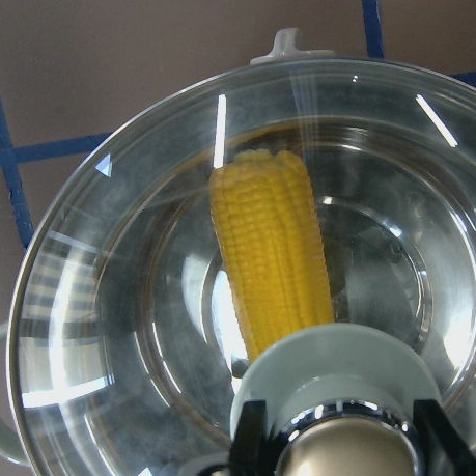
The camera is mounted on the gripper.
**Question:** From the camera, how far is the gold knob at (350, 462)?
**Answer:** The camera is 0.131 metres from the gold knob at (350, 462).

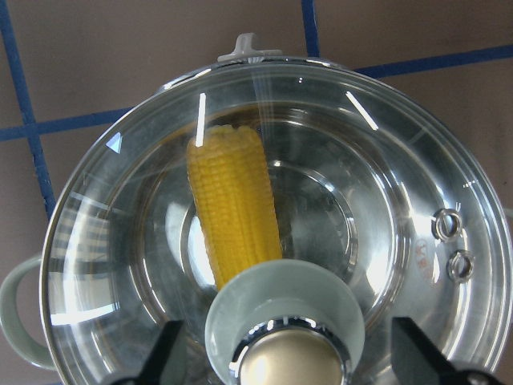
**Question:** From the camera, how far is the shiny gold-metallic knob at (288, 366)?
**Answer:** The camera is 0.146 metres from the shiny gold-metallic knob at (288, 366).

